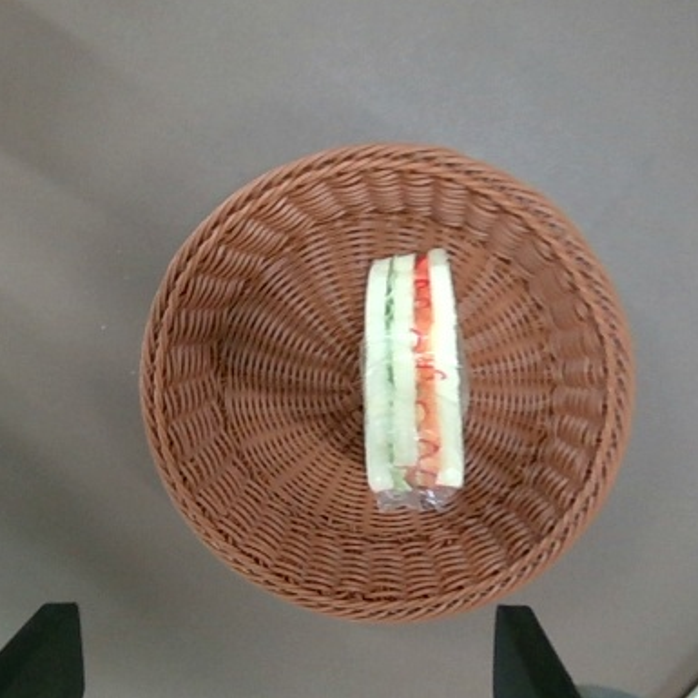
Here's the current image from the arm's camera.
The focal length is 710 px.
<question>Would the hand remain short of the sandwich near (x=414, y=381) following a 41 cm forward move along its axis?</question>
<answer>no</answer>
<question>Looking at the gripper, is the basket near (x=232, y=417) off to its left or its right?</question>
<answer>left</answer>
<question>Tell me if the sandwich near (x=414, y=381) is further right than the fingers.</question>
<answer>yes</answer>
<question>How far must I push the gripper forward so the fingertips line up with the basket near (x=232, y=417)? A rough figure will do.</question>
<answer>0.31 m</answer>
